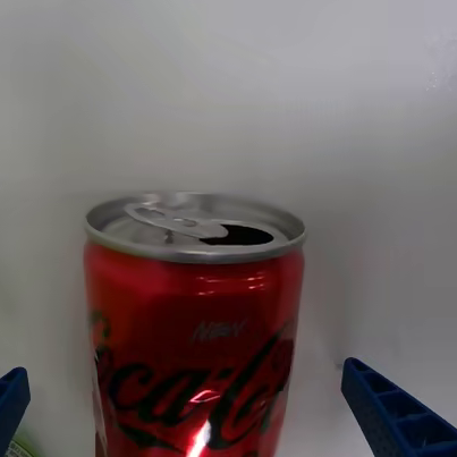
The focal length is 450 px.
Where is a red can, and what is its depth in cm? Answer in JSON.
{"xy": [194, 328], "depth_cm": 8.8}
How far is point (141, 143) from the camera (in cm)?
13.2
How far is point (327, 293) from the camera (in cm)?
14.0
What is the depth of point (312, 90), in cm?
12.1
